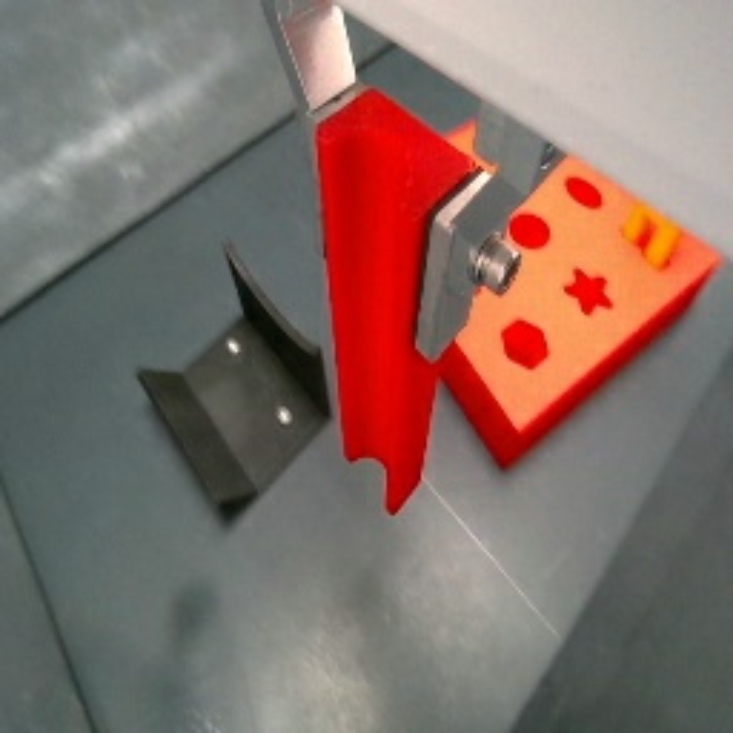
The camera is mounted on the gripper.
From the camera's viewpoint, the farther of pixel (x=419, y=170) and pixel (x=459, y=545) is pixel (x=459, y=545).
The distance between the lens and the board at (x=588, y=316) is 35.0 cm.
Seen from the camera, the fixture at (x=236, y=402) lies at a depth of 38.3 cm.
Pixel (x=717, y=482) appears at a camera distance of 30.5 cm.
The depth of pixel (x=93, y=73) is 47.1 cm.
